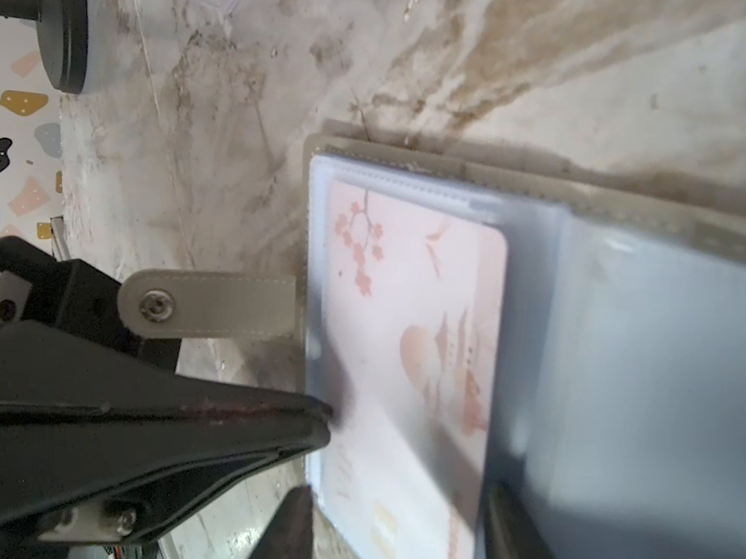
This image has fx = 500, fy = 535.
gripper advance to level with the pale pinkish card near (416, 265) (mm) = 25
